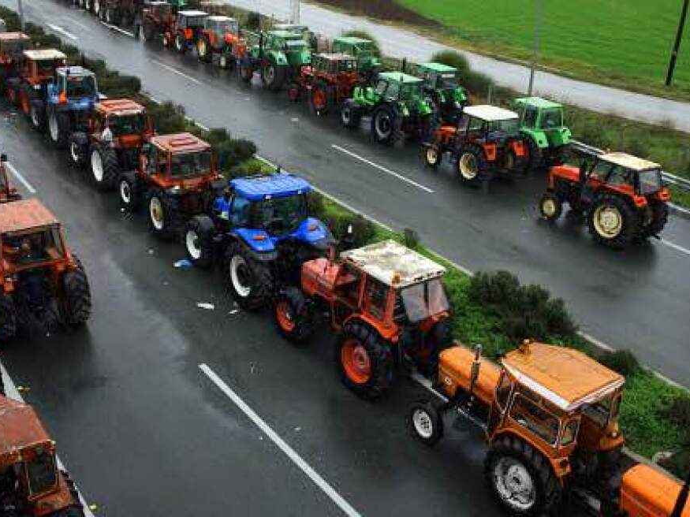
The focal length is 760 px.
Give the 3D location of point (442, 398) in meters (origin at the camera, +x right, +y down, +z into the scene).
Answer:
(1.65, 2.37, 12.88)

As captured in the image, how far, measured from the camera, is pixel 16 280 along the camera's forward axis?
1341 cm

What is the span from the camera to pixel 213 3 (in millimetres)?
41943

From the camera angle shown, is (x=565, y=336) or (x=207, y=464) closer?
(x=207, y=464)

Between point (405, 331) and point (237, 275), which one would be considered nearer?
point (405, 331)

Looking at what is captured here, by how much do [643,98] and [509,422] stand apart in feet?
94.6

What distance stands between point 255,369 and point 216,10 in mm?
32062

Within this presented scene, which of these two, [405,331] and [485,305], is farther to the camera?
[485,305]

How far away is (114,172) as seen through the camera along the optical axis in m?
20.2

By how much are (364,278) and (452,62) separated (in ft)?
76.2

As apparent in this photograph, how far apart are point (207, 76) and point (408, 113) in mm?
12029

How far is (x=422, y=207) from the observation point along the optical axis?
21.1m

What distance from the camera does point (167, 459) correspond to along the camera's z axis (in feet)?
36.7

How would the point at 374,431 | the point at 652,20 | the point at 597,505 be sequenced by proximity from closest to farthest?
the point at 597,505 < the point at 374,431 < the point at 652,20

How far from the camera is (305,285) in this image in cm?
1405

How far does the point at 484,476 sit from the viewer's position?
11107mm

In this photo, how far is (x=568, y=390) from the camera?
31.8 ft

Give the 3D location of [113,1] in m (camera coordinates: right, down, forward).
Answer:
(-13.57, -15.07, 43.74)

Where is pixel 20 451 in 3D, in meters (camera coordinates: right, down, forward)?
(-3.67, 2.19, 8.42)

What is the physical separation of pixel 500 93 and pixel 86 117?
1703 centimetres

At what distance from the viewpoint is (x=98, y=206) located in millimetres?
19880

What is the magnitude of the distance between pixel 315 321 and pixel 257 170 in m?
7.24

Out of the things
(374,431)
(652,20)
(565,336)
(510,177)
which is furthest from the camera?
(652,20)
